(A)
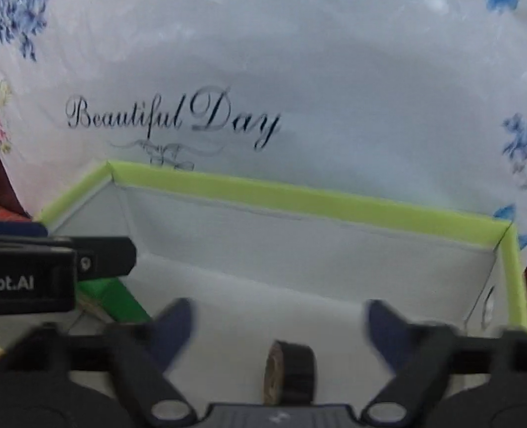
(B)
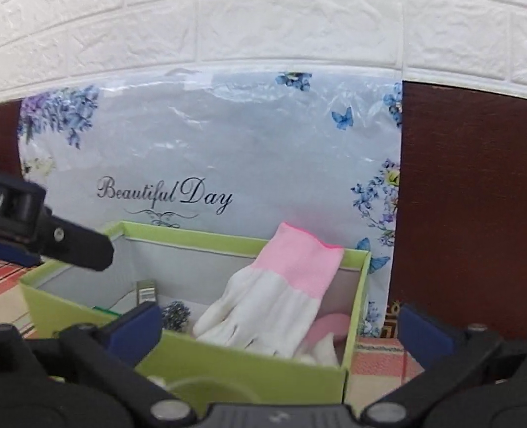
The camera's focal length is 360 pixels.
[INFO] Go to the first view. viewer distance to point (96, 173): 25.2 cm
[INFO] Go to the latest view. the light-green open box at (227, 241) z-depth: 36.3 cm
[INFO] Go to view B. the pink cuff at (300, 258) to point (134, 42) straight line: 29.6 cm
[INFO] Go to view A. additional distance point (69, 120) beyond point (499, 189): 8.9 cm
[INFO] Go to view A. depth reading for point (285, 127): 19.2 cm
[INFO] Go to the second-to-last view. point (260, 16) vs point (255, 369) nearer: point (260, 16)
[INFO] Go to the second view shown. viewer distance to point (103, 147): 38.6 cm
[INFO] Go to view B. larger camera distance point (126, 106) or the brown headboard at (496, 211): point (126, 106)
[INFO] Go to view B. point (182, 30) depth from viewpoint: 34.6 cm
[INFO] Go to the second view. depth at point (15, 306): 37.7 cm
